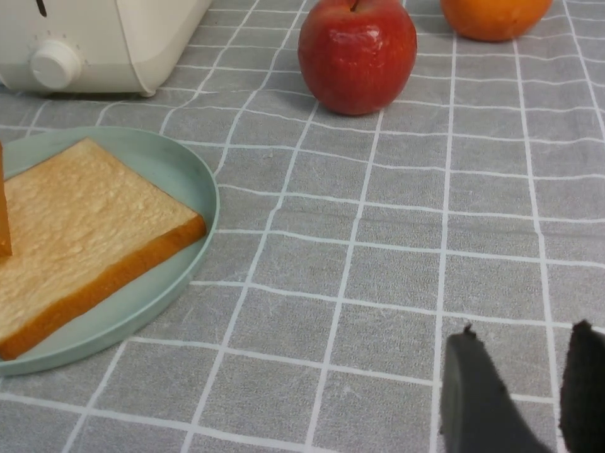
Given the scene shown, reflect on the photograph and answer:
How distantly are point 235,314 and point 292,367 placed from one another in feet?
0.14

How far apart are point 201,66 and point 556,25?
0.31 meters

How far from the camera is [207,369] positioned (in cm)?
25.9

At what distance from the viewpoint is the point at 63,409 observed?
0.816ft

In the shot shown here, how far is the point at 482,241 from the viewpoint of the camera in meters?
0.31

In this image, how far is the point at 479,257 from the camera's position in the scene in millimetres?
301

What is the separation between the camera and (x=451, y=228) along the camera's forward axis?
0.32 metres

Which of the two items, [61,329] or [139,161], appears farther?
[139,161]

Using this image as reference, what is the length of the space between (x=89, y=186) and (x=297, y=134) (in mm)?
141

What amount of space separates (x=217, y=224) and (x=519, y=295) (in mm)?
168

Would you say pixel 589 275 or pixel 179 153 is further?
pixel 179 153

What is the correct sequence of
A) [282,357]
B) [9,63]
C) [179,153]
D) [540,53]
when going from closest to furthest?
[282,357]
[179,153]
[9,63]
[540,53]

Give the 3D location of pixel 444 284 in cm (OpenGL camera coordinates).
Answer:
(7.2, -2.9, -28.8)

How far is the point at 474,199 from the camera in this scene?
33.7 cm

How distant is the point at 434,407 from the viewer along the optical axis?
0.783ft

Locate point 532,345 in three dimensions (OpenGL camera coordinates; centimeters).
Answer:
(10.4, -5.4, -25.9)

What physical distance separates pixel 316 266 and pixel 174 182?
4.58 inches

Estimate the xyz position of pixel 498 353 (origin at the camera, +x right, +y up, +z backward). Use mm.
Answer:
(88, -57, -257)

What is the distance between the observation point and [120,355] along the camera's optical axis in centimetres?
26.8

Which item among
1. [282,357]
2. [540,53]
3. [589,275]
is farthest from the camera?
[540,53]

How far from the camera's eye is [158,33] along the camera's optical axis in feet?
1.35

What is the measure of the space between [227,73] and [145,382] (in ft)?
0.98

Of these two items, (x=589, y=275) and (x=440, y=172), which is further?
(x=440, y=172)
